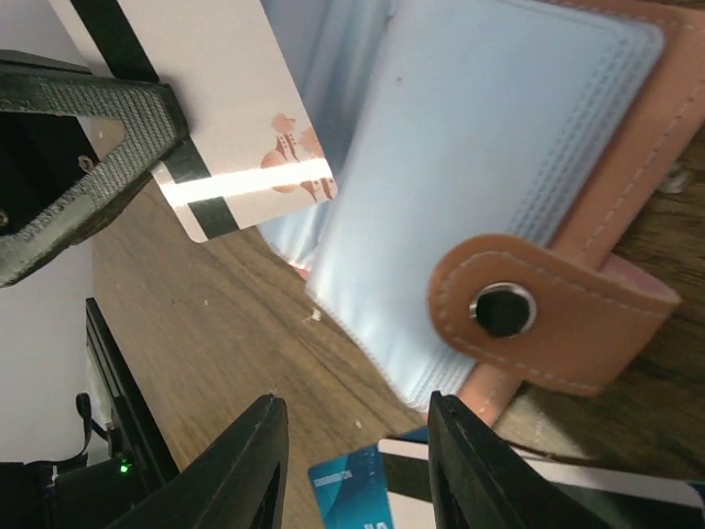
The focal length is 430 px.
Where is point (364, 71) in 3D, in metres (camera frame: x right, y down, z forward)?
(0.004, -0.058, 0.129)

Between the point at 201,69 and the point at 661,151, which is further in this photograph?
the point at 201,69

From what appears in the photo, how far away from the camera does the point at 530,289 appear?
0.213 feet

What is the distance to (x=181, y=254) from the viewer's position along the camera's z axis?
277 mm

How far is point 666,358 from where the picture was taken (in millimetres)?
79

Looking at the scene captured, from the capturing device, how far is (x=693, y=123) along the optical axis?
0.239 ft

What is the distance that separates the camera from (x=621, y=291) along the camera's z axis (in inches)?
2.53

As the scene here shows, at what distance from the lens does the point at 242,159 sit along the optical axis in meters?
0.12

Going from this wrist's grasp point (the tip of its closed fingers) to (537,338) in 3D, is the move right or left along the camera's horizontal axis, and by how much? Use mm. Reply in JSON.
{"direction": "right", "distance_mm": 28}

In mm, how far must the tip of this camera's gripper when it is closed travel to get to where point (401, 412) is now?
42

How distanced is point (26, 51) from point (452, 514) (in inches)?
23.49

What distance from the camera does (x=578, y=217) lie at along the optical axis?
0.08m

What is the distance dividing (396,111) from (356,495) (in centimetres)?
12.9

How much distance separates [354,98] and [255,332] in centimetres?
12.0

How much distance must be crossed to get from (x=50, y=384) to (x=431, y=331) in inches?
27.25

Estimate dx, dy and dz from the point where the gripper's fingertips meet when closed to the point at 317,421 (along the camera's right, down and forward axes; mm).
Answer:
(-14, 28, 75)

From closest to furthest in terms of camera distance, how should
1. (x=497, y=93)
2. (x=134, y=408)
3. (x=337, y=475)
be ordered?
(x=497, y=93)
(x=337, y=475)
(x=134, y=408)

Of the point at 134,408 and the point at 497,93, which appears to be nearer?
the point at 497,93

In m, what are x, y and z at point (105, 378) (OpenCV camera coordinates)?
(-0.303, 0.141, 0.527)

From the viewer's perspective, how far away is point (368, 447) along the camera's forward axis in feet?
0.48

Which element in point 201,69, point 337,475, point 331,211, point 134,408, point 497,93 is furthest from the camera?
point 134,408

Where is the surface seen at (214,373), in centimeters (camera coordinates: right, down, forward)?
(-7.9, 6.3, 24.9)

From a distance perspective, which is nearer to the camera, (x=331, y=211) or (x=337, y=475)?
(x=331, y=211)

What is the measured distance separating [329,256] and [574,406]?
7.8 centimetres

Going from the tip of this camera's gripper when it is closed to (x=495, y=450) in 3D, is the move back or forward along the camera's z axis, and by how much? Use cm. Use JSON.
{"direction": "back", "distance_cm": 2.9}

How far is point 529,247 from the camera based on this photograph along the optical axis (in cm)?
6.3

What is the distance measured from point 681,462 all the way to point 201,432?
0.860 ft
